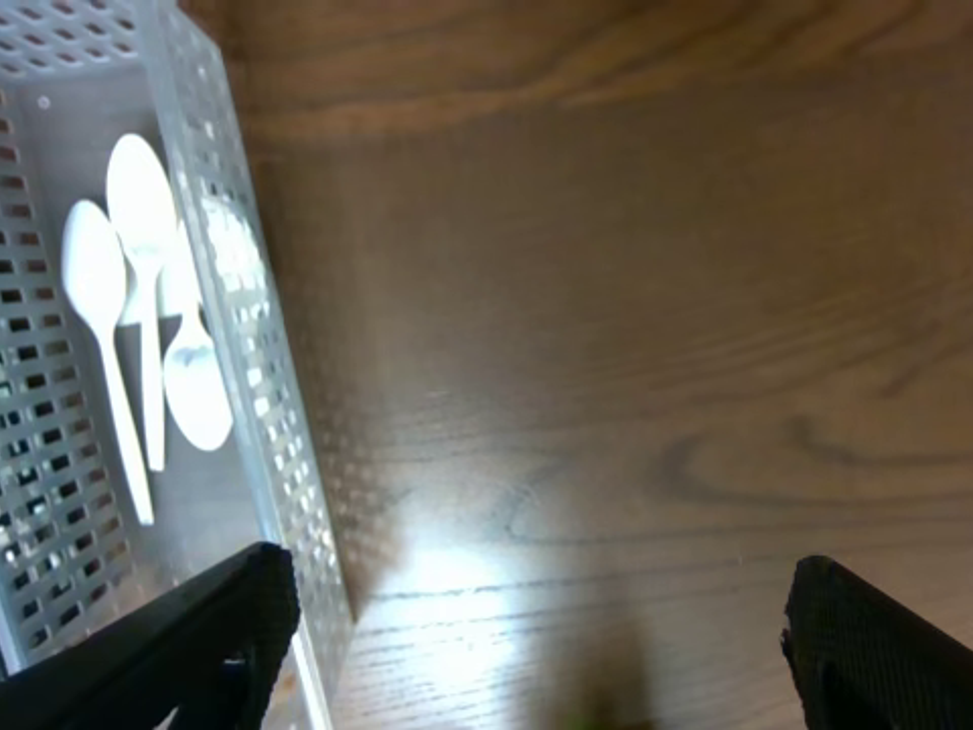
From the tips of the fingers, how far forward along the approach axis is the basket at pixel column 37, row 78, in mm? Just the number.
270
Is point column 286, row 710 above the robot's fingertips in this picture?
no
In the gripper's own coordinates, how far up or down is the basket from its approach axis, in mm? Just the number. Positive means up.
+65
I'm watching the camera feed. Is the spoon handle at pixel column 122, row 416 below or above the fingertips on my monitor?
above
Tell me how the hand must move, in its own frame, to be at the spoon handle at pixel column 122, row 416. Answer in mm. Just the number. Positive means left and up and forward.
[+216, -95, +223]
